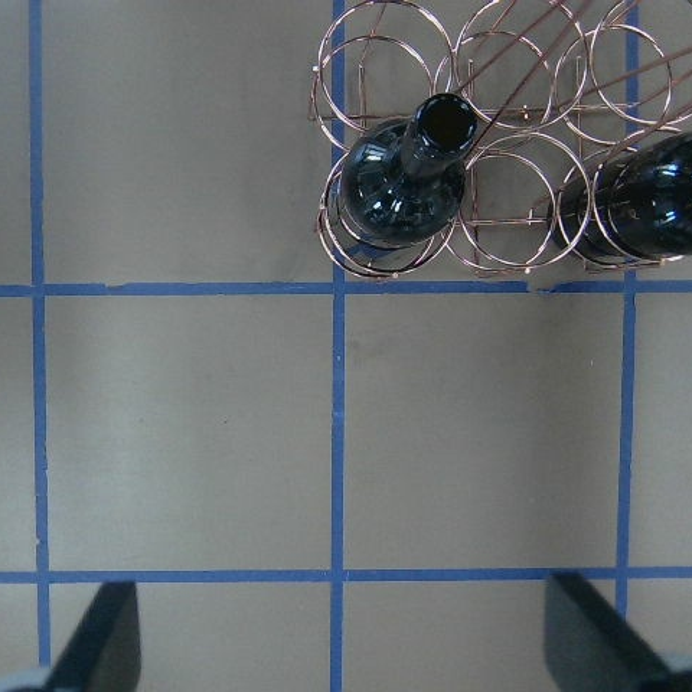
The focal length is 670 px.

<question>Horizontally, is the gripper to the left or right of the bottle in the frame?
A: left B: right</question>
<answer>A: left</answer>
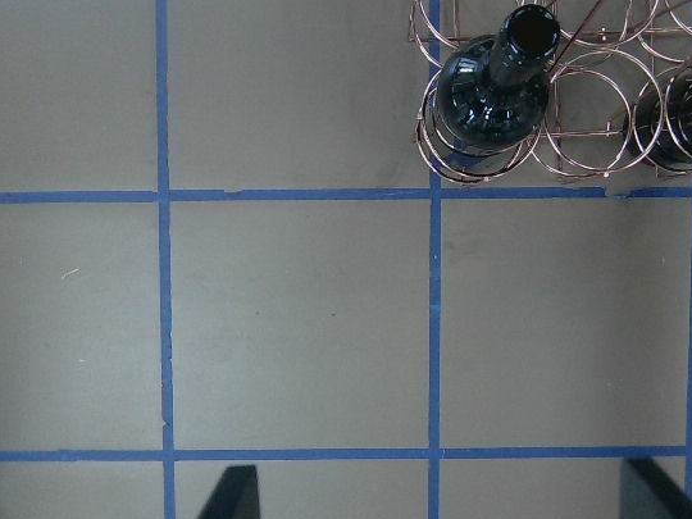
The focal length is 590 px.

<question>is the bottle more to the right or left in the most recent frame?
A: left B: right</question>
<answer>B: right</answer>
